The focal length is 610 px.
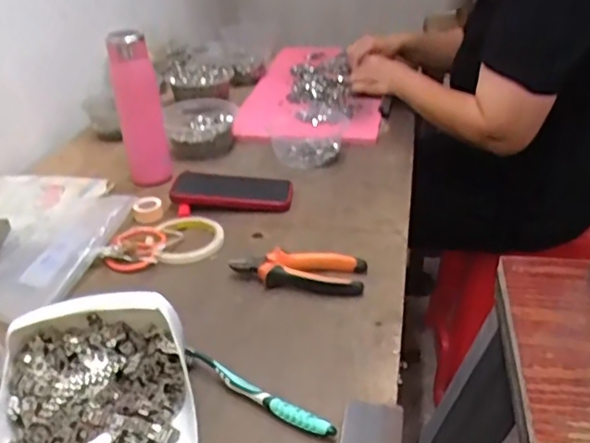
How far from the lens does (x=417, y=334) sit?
5.652 ft

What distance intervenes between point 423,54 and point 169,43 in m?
0.60

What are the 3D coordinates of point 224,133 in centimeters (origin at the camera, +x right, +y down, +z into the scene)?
(-11.6, -14.5, 101.5)

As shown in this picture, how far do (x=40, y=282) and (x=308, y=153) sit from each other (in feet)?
1.48

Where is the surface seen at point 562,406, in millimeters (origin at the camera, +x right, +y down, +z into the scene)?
(247, 170, 566)

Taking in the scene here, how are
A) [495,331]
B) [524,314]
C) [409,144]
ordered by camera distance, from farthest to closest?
[409,144], [495,331], [524,314]

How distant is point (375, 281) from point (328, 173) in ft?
0.98

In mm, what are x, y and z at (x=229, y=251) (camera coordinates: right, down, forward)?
(-81, 37, 755)

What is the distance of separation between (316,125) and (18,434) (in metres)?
0.72

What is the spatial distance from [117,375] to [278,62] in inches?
40.17

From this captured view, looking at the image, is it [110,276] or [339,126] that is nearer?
[110,276]

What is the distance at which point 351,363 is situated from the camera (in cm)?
57.9

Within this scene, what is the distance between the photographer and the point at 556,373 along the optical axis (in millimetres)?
601

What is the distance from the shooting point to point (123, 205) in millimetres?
799

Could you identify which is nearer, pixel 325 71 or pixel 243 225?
pixel 243 225

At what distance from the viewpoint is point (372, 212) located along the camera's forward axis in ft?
2.70

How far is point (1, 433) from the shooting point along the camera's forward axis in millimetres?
484

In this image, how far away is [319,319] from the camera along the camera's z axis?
63.2 centimetres

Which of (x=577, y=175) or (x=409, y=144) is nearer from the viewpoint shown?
(x=409, y=144)

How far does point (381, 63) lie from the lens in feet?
3.73

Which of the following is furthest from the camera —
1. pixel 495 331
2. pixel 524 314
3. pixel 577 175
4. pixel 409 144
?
pixel 577 175

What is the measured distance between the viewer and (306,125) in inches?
42.14

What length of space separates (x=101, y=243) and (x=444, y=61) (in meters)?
1.01
